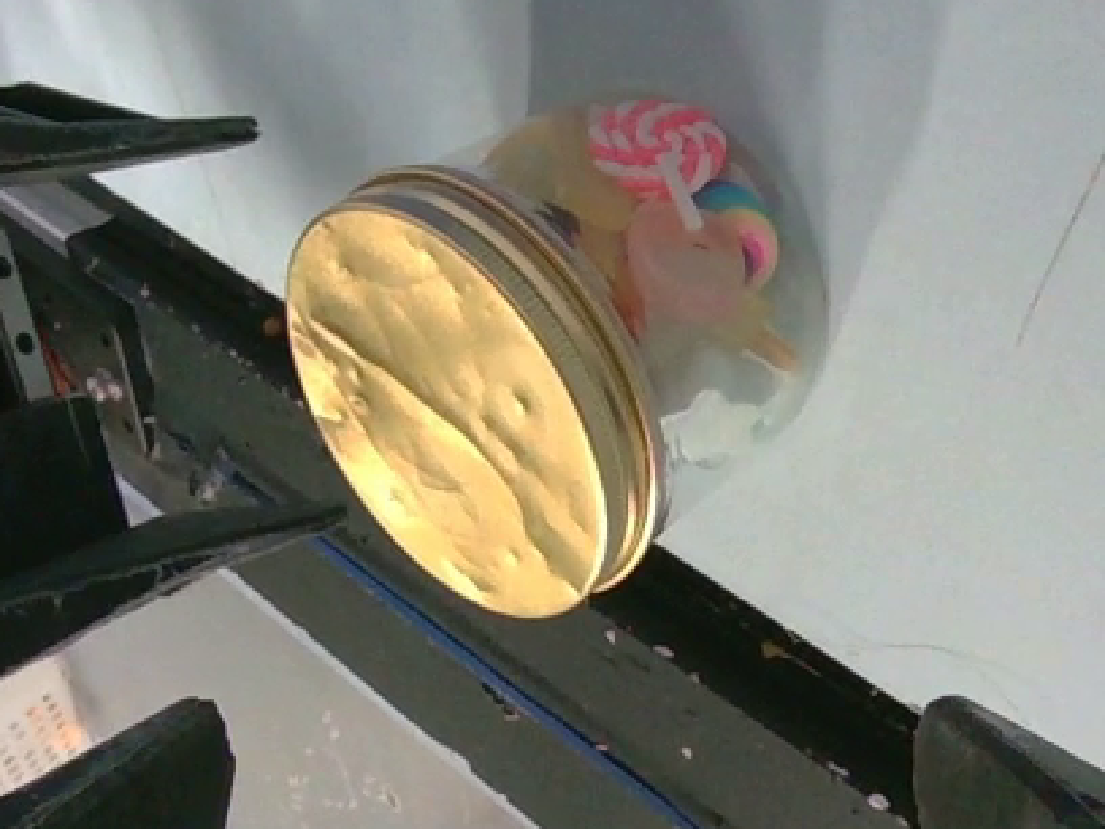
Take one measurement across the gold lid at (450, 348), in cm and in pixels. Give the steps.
True span ≈ 7.7 cm
Edges: (355, 196), (603, 590)
Span in pixels = √((603 - 355)² + (590 - 196)²) = 466 px
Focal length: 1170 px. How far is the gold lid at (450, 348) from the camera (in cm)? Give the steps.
Depth = focal length × true span / span in pixels = 1170 × 7.7 / 466 = 19.3 cm
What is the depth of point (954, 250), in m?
0.196
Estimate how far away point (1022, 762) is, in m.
0.115
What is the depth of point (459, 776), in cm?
43.3
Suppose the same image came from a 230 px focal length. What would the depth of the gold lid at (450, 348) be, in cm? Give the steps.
Depth = focal length × true span / span in pixels = 230 × 7.7 / 466 = 3.8 cm
